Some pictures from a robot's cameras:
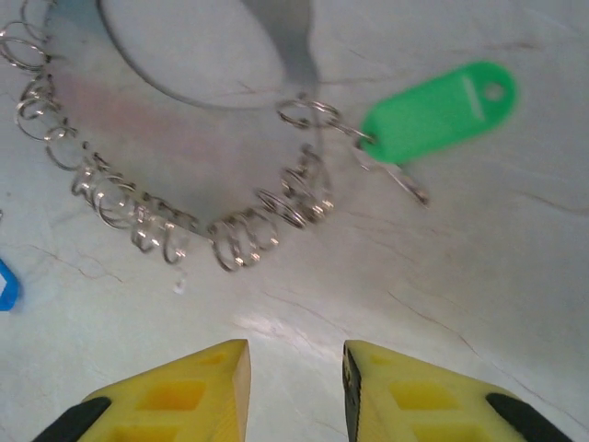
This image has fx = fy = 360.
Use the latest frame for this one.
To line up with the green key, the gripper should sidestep right.
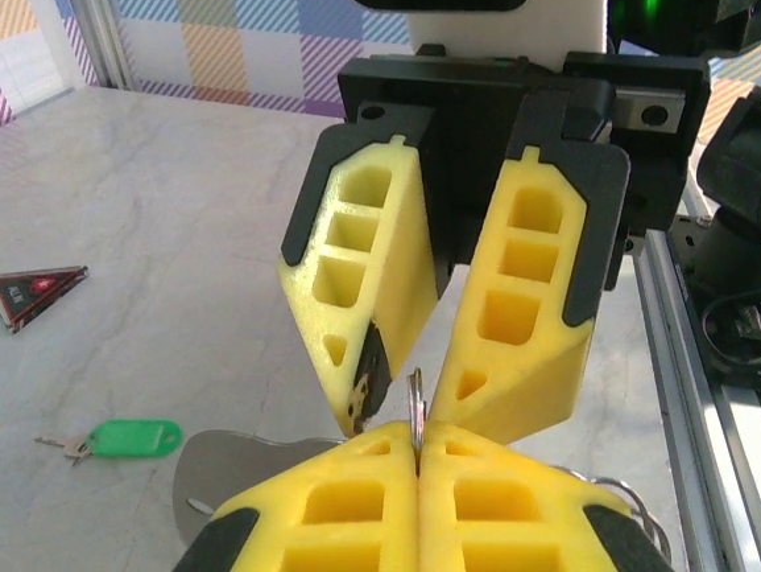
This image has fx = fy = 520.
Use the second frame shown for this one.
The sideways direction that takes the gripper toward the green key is left.
